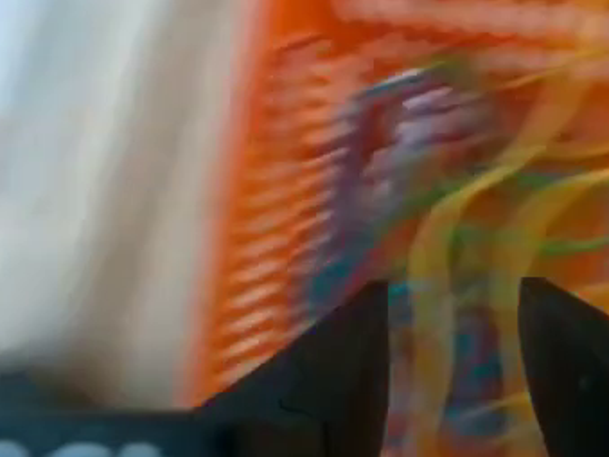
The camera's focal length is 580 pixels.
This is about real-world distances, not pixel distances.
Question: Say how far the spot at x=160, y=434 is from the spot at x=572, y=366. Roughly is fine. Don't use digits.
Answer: Six centimetres.

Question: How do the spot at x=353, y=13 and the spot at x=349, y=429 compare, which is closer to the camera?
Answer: The spot at x=349, y=429.

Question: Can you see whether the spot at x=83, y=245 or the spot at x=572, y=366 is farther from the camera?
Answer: The spot at x=83, y=245.

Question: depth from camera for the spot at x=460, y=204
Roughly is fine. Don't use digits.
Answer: Seventeen centimetres.

